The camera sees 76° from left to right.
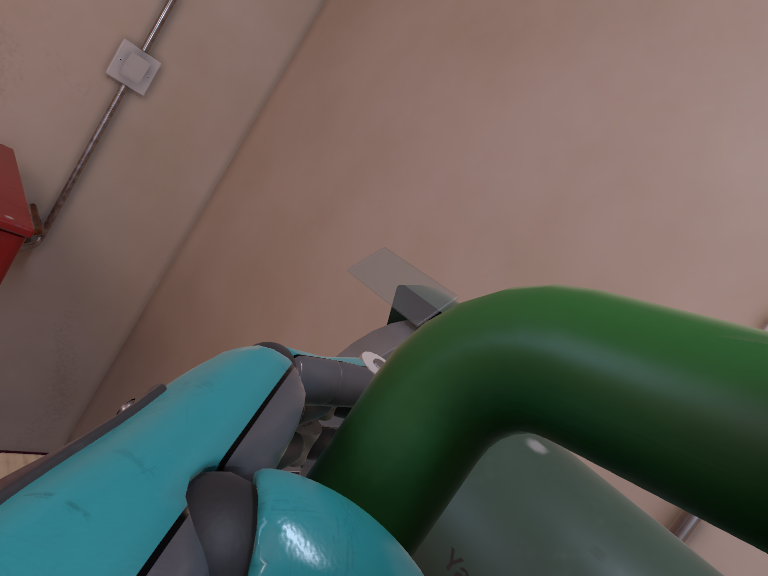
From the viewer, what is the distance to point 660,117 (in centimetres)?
62.1

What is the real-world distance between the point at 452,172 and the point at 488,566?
67.9cm

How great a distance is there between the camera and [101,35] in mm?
1035

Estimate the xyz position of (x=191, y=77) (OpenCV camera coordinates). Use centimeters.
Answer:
(-46.1, -50.4, 117.2)

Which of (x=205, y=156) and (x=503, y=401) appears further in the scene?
(x=205, y=156)

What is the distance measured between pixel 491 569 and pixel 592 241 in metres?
0.50

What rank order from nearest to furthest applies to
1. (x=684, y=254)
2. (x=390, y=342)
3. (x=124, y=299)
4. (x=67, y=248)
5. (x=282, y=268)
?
(x=390, y=342)
(x=684, y=254)
(x=282, y=268)
(x=67, y=248)
(x=124, y=299)

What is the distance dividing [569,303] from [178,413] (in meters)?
0.05

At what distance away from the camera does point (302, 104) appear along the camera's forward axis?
117.9cm

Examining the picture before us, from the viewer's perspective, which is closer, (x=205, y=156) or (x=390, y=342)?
(x=390, y=342)

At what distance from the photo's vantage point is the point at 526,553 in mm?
208

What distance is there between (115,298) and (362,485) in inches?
55.85

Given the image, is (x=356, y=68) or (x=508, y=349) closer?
(x=508, y=349)

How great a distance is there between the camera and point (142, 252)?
1.29 meters

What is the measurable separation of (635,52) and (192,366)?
1.03 meters

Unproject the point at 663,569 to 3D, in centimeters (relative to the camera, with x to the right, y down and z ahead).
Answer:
(11.3, 11.4, 19.8)

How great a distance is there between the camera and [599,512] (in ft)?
0.72

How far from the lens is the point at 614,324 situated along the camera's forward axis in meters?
0.06

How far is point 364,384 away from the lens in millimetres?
105

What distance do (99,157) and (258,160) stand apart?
0.36 metres

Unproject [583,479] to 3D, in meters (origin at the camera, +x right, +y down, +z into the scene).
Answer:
(0.097, 0.093, 0.238)

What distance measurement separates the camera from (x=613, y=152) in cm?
64.6

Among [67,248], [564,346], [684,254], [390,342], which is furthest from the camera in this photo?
[67,248]
